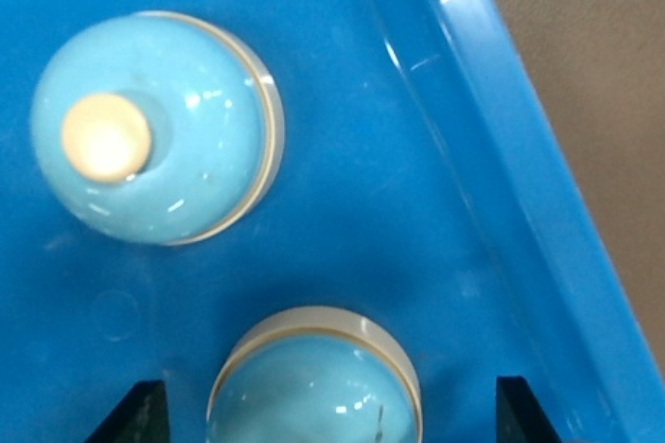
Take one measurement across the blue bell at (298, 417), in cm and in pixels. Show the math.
True size ≈ 5.9 cm
Opposite edges: (207, 417), (421, 417)
Apparent size = 421 − 207 = 214 px
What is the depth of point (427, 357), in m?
0.173
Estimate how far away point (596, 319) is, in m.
0.134
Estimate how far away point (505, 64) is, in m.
0.127
